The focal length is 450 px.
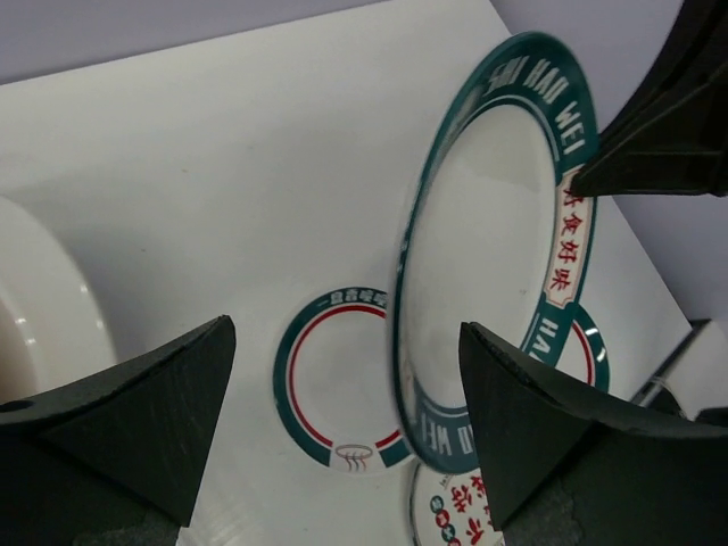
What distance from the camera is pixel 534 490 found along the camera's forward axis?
3.32 inches

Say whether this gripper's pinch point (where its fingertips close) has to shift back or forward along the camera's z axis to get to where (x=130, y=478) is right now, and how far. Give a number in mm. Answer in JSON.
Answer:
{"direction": "back", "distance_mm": 64}

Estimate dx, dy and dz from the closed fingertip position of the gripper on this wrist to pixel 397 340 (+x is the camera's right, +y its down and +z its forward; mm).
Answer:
(18, 5, 5)

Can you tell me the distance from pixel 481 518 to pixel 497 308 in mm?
365

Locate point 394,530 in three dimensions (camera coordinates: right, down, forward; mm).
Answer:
(34, 270, 468)

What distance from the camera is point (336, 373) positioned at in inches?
19.02

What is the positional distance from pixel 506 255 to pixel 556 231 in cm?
4.6

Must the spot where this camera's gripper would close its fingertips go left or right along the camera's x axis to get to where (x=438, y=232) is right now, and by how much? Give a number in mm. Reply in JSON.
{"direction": "right", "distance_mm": 40}

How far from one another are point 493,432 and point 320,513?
396 mm

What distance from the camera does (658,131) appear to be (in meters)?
0.242

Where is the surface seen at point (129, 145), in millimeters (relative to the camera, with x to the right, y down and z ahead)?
(-247, -139, 469)

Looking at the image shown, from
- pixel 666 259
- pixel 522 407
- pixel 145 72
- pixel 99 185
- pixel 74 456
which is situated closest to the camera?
pixel 74 456

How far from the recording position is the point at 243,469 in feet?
1.410

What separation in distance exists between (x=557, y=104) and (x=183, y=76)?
44.8 centimetres

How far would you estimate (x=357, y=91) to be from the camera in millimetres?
600

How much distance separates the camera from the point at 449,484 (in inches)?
19.65

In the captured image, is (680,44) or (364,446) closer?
(680,44)

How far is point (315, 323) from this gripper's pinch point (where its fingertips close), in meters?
0.340

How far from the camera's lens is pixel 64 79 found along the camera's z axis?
461mm

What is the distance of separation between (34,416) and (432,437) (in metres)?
0.155

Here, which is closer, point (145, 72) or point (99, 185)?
point (99, 185)

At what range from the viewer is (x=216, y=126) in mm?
511

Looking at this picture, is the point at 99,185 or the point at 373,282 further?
the point at 373,282

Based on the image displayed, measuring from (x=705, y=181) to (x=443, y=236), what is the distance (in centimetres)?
17.3

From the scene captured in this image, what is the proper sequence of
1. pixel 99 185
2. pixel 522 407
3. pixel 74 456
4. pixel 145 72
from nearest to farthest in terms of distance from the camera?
pixel 74 456
pixel 522 407
pixel 99 185
pixel 145 72

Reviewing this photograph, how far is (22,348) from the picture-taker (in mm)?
255

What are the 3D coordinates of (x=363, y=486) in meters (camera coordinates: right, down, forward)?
(0.001, 0.222, 0.468)
